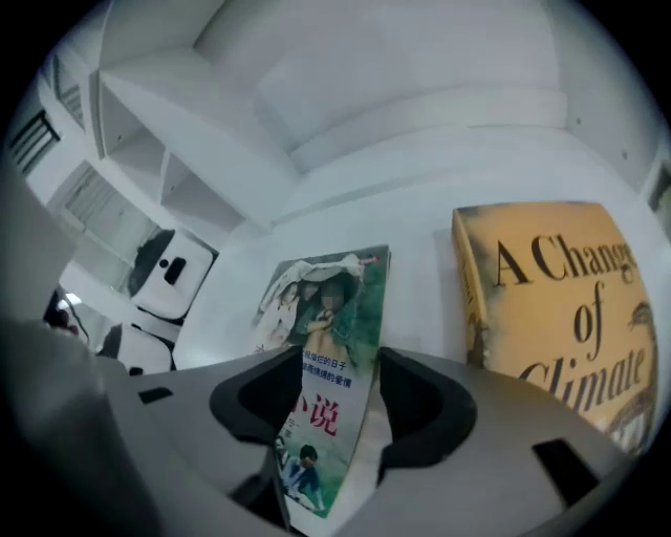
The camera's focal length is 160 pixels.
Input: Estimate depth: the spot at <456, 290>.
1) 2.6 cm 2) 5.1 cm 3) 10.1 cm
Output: 3
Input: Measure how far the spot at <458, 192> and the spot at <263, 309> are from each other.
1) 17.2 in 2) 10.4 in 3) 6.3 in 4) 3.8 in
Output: 2
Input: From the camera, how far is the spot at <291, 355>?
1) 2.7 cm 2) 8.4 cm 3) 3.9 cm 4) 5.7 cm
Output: 2
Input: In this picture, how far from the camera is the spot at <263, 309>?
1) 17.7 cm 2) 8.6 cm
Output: 1
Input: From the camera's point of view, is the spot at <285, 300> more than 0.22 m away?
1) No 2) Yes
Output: 1
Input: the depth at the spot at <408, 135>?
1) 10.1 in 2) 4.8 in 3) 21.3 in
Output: 1
